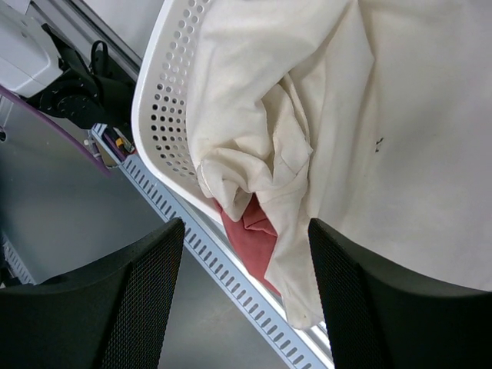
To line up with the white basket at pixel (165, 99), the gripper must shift left.
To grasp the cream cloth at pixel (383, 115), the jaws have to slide right.
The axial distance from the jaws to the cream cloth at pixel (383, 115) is 5.4 cm.
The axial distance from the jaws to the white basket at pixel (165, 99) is 21.9 cm.
